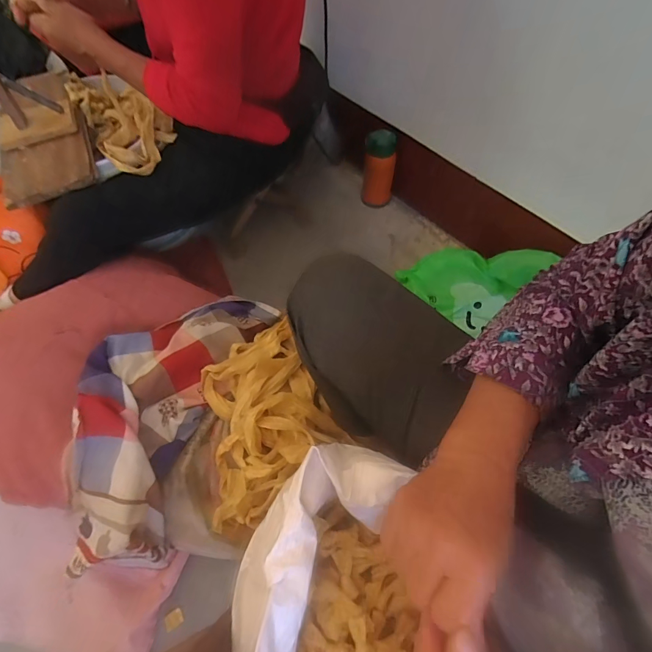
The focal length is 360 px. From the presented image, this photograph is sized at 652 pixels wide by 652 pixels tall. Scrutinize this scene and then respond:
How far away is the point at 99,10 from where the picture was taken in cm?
67.4

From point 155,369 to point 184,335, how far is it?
8.1 centimetres

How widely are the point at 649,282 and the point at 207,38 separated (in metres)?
0.634

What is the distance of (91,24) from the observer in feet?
1.904

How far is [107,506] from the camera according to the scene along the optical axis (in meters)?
0.501

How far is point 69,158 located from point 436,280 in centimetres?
80.9

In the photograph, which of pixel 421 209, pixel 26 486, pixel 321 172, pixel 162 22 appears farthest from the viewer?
pixel 421 209

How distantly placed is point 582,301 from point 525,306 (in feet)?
0.159

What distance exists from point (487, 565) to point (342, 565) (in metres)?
0.242

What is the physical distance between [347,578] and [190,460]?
301 millimetres

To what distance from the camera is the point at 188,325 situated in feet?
2.192

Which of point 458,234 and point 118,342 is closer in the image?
point 118,342

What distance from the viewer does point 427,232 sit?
102.8 cm

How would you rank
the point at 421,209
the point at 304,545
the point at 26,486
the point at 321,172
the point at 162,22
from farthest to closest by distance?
the point at 421,209
the point at 321,172
the point at 26,486
the point at 162,22
the point at 304,545

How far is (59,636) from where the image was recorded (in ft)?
2.084

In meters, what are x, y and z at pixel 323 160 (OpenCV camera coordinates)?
(-0.005, -0.416, 0.919)

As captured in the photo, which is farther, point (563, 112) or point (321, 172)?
point (321, 172)

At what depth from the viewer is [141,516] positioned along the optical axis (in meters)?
0.516

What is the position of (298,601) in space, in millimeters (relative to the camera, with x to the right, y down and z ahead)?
(-25, 258, 341)

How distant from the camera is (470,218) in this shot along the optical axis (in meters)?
1.115

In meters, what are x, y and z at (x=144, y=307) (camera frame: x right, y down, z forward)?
(-0.351, -0.036, 0.706)

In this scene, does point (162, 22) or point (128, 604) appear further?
point (128, 604)

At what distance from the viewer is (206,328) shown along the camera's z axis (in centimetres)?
66.4
